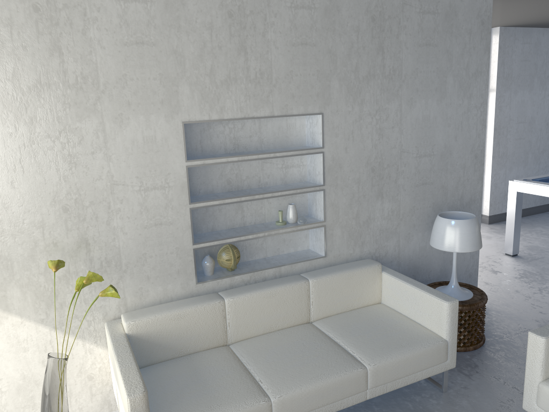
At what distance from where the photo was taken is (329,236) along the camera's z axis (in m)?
3.29

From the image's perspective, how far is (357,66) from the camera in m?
3.14

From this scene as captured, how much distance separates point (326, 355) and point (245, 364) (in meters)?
0.45

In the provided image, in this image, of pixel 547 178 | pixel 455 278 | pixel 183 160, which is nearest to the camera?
pixel 183 160

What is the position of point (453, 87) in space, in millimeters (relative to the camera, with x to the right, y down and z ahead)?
(1327, -881, 3528)

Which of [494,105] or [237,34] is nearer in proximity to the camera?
[237,34]

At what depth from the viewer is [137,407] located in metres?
2.01

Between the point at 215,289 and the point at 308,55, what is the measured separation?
157 centimetres

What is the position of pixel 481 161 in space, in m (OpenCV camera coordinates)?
(1.65, -0.35, 3.79)

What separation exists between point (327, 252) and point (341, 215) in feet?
0.91

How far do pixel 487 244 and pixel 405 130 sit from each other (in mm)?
2822

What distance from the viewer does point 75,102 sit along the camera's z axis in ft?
8.03

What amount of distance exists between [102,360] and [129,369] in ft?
2.18

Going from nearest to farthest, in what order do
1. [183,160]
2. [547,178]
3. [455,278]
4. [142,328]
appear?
[142,328] < [183,160] < [455,278] < [547,178]

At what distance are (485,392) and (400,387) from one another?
59 centimetres

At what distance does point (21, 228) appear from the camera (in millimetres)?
2445

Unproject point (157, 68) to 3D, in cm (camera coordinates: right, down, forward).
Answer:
(-64, -75, 259)

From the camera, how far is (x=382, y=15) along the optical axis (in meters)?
3.15

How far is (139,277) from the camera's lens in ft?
9.06

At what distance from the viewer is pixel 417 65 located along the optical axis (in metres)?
3.35

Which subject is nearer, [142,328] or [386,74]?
[142,328]

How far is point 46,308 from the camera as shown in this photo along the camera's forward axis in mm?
2570

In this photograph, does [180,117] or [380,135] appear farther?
[380,135]
